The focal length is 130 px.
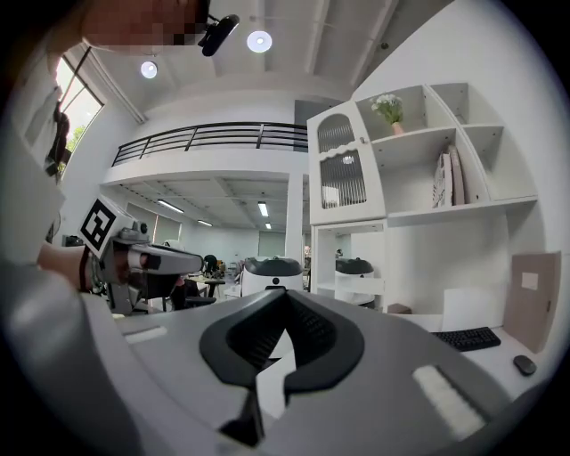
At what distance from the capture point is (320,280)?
1.785 feet

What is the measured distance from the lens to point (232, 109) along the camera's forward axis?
98.45 inches

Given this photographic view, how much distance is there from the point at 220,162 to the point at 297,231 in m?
1.743

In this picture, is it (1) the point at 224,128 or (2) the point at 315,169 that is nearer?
(2) the point at 315,169

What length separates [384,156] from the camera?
0.511m

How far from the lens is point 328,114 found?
0.615m

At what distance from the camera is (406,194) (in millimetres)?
550

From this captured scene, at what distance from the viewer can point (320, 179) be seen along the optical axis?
23.17 inches

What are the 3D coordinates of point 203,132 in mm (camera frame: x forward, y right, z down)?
(2312, -1821, -2017)

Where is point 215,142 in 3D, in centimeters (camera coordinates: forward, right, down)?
(231.1, -147.2, -167.3)

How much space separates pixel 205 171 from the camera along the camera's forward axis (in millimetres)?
2073

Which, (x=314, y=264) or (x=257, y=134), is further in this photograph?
(x=257, y=134)

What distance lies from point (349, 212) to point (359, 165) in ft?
0.668

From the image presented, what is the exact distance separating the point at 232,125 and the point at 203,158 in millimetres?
1032

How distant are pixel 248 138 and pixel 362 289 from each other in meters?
2.970

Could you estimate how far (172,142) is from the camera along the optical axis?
7.342ft

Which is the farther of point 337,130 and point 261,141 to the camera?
point 261,141

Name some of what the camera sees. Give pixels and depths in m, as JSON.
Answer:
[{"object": "black-railed gallery", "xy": [214, 138], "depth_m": 2.330}]
